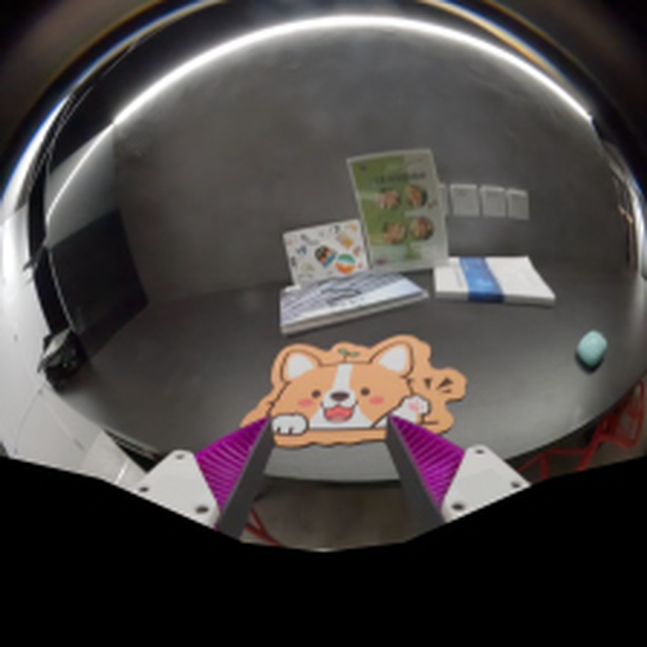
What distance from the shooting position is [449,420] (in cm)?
23.9

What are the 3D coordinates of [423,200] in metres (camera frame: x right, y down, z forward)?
(0.241, -0.297, 0.530)

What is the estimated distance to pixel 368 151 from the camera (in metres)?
0.55

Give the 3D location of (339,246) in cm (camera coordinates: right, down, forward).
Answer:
(4.2, -20.6, 66.5)

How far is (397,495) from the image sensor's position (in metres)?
0.92

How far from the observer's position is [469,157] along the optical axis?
1.637ft

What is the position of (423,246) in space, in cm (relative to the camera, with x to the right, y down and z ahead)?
(25.2, -19.3, 58.9)

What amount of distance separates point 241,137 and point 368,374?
28.19 inches

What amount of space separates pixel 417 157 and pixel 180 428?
71.6cm

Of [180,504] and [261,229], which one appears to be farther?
[261,229]

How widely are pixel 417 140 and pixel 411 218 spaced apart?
242 mm

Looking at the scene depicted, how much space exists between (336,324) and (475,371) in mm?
264

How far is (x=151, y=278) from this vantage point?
832 mm

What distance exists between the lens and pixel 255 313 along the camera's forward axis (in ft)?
1.93

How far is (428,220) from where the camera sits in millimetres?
553

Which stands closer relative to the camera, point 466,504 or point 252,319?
point 466,504

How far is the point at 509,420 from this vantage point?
0.695 feet

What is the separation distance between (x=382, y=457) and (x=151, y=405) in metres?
0.38

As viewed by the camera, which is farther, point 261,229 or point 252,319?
point 261,229

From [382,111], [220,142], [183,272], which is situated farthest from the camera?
[183,272]

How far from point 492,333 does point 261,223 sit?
65.2cm

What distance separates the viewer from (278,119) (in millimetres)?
522

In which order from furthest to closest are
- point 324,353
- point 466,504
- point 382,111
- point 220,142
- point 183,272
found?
point 183,272
point 220,142
point 382,111
point 324,353
point 466,504
